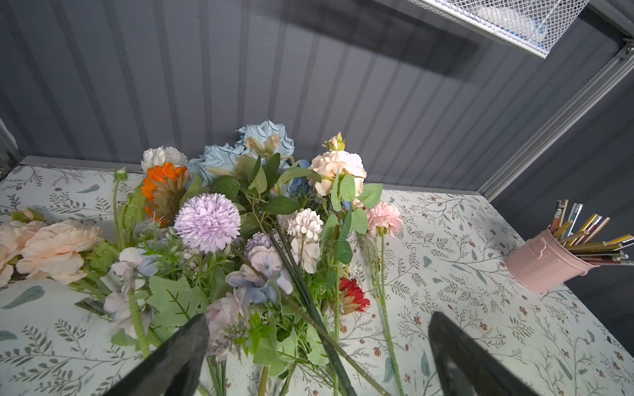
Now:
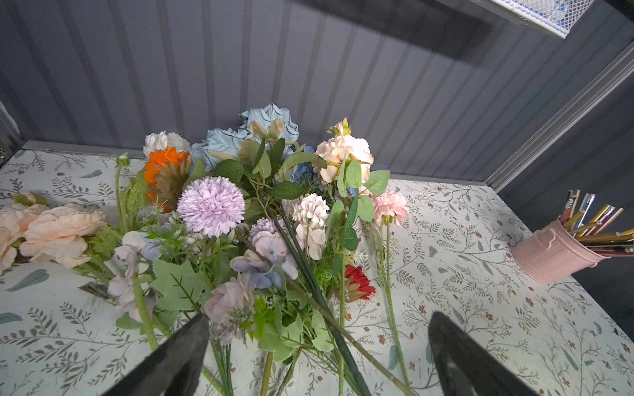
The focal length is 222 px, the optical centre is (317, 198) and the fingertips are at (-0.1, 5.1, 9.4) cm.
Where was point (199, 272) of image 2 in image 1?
[195, 287]
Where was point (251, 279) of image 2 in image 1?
[247, 294]
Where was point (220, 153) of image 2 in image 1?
[217, 169]
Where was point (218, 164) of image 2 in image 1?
[215, 180]
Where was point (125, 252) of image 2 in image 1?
[122, 268]
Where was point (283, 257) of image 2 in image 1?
[278, 271]
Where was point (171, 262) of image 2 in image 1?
[168, 278]
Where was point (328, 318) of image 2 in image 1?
[322, 333]
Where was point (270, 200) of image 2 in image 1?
[266, 214]
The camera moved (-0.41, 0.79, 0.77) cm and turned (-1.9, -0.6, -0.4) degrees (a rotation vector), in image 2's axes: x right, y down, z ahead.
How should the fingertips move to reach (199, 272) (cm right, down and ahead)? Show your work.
Match in image 1: (195, 287)
Lens distortion: small
Corrected for the turn = (195, 287) rotated by (1.9, 0.6, 0.4) degrees = (199, 277)
Shift in y = 277 - 272 = 5 px, too small to triangulate
Estimated depth ≈ 23.2 cm
Right of the camera ≈ -12.3 cm
Down from the camera ≈ 7.2 cm
From the fingertips = (right, down, depth) - fingertips = (-12.3, 7.2, 23.2) - (-0.1, 5.1, 9.4) = (-12.2, 2.1, 13.8) cm
Between the fingers? no
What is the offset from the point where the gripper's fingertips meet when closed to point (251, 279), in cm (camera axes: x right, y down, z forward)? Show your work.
Match in image 1: (247, 294)
Lens distortion: small
Corrected for the turn = (247, 294) rotated by (1.9, 0.6, 0.4) degrees = (250, 285)
Shift in y = 285 - 279 = 6 px, too small to triangulate
Estimated depth ≈ 22.1 cm
Right of the camera ≈ -6.5 cm
Down from the camera ≈ 7.6 cm
From the fingertips = (right, down, depth) - fingertips = (-6.5, 7.6, 22.1) - (-0.1, 5.1, 9.4) = (-6.4, 2.5, 12.7) cm
Between the fingers? no
